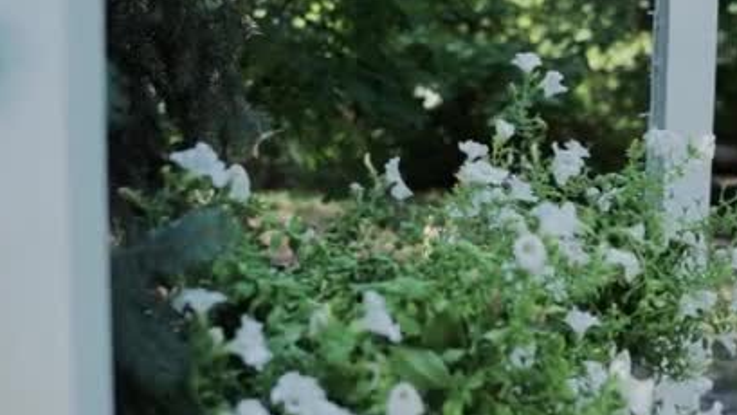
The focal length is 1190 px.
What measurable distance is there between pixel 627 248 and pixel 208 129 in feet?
2.72

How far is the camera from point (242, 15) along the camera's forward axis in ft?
7.88

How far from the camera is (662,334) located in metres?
1.97

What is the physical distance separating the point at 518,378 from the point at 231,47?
1053 mm

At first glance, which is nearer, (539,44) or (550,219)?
(550,219)

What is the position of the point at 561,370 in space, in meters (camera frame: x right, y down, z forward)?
(0.25, 0.21, 1.54)

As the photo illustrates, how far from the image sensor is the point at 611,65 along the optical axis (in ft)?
27.8

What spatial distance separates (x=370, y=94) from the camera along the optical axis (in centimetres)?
412

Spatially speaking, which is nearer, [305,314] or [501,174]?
[305,314]

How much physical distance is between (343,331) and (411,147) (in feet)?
22.1

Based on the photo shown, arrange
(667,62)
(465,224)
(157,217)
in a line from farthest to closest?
(667,62) → (465,224) → (157,217)

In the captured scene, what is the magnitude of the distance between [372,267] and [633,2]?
619 centimetres

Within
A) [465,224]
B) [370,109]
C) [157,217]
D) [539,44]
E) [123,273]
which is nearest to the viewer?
[123,273]

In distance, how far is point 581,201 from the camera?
88.4 inches

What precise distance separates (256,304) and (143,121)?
78cm

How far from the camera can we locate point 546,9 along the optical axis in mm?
7707

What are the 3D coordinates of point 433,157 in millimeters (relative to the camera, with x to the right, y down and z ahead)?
(466, -356, 8543)

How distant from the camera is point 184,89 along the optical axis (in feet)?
7.17

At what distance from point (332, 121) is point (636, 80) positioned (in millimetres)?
4880

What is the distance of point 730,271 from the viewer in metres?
1.96

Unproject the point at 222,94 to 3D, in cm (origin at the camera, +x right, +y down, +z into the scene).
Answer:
(-28, -21, 228)

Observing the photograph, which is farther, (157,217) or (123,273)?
(157,217)

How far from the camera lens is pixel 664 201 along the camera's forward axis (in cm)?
213
